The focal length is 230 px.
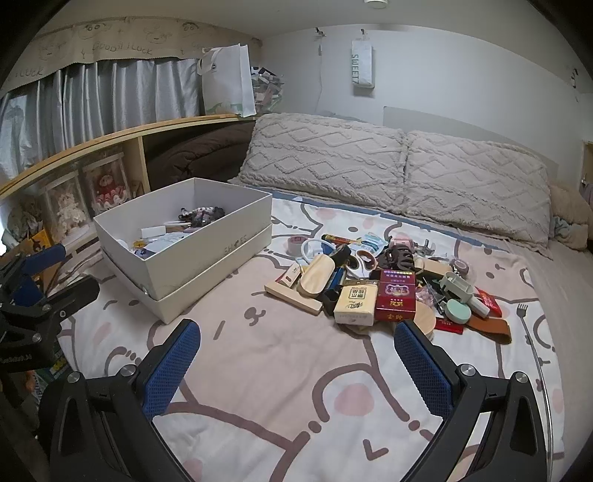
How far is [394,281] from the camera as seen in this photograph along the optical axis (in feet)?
1.052

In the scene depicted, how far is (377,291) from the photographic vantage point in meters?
0.312

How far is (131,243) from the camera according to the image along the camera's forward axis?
0.438m

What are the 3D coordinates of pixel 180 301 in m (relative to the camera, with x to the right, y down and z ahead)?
(-0.180, 0.070, 0.312)

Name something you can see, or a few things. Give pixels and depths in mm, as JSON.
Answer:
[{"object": "cartoon-print blanket", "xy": [282, 400], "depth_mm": 212}, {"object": "cream packet", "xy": [355, 305], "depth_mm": 295}, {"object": "wooden block", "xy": [295, 297], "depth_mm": 348}, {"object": "red packet", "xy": [396, 299], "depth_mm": 292}]

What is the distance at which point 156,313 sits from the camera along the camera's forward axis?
0.976ft

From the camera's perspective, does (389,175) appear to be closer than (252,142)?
Yes

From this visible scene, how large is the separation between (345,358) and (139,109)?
1197 millimetres

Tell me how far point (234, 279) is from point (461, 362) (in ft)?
1.305

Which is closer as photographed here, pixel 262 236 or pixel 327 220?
pixel 262 236

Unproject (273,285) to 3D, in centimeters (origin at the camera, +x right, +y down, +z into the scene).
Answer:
(-3.9, 4.8, 36.7)

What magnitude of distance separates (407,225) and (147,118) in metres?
1.166

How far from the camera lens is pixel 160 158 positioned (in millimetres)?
673

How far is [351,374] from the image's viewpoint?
239 millimetres

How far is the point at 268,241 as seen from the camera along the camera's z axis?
0.518 m

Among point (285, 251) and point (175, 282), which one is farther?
point (285, 251)

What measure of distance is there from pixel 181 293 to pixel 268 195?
0.262 m

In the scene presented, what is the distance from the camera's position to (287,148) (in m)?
0.845
